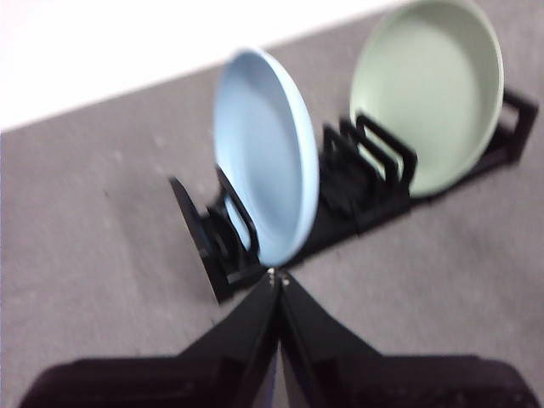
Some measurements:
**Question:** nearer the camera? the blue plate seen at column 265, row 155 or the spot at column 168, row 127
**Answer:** the blue plate seen at column 265, row 155

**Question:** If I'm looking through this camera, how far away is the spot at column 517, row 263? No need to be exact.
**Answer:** 380 mm

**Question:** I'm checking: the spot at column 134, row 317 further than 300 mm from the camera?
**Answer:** yes

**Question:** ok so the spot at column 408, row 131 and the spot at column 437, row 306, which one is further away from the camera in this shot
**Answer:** the spot at column 408, row 131

